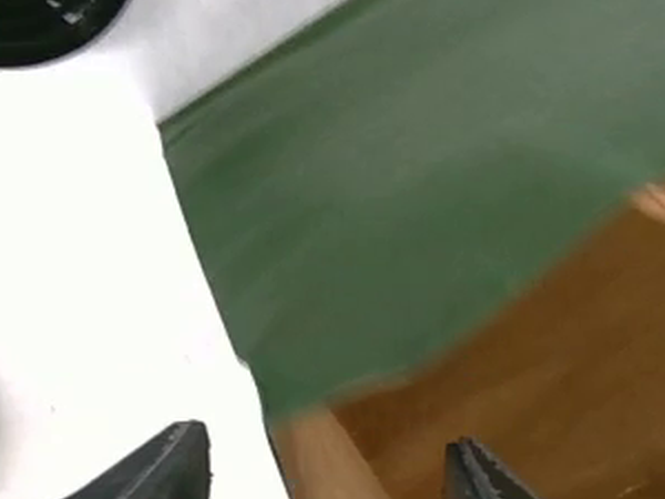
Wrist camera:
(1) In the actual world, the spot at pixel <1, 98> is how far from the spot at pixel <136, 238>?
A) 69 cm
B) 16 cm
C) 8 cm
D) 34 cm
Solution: C
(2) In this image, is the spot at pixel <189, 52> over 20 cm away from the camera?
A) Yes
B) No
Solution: A
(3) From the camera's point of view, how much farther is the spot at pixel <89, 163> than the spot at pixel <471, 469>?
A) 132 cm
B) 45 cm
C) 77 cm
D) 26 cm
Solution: D
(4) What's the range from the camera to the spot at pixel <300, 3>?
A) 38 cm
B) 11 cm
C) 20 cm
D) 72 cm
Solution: A
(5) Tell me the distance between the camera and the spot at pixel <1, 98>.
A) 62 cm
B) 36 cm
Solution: B
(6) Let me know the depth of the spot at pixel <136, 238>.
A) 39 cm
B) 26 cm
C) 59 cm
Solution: A
